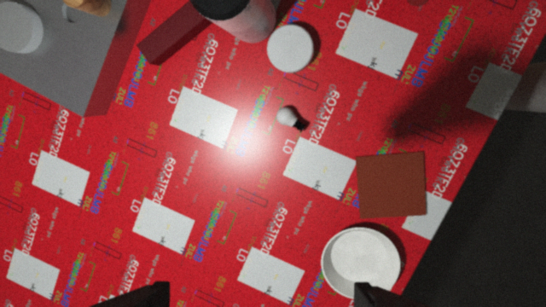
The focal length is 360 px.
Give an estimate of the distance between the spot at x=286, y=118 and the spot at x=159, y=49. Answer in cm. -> 15.9
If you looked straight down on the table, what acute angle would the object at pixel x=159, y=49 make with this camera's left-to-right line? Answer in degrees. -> 35
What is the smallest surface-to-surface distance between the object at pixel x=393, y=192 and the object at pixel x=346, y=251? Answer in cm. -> 1.1
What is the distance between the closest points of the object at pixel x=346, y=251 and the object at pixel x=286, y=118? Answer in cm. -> 12.0
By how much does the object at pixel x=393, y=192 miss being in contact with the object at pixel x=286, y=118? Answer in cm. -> 6.7
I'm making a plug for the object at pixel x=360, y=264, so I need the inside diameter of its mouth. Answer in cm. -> 8.4
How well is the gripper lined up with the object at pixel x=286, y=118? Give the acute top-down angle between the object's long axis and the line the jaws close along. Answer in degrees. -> 33
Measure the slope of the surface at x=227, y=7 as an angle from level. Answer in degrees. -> 2
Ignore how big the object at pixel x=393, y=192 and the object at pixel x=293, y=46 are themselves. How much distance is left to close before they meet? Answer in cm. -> 11.5
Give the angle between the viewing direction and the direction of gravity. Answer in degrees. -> 13
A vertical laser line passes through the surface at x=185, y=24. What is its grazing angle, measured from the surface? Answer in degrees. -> 90
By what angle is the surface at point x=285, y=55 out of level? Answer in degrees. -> 0
